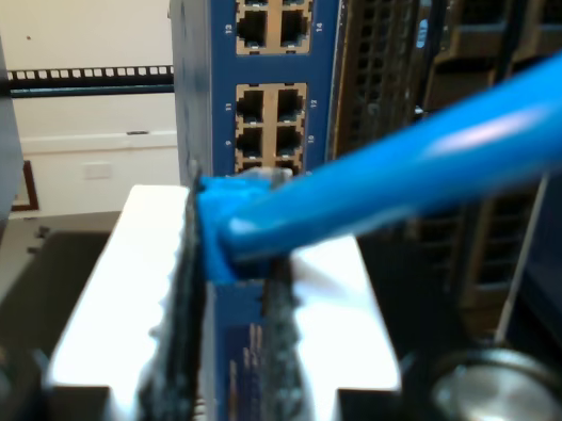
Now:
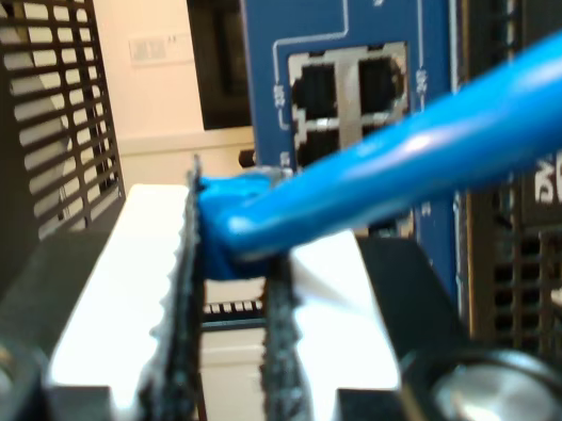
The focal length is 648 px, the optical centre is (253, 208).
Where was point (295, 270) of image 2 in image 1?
moved
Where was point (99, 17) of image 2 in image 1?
out of view
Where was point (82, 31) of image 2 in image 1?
out of view
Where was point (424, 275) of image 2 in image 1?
on the gripper
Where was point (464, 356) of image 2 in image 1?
on the gripper
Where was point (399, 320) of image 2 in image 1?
on the gripper
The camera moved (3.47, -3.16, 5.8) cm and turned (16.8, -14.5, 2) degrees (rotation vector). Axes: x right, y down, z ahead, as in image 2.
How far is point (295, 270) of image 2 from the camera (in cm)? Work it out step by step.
Match in image 1: it moved, so can't triangulate
Depth by eye ~ 8.8 cm
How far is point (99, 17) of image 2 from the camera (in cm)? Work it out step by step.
Match in image 1: out of view, so can't triangulate
Depth by eye ~ 54.7 cm
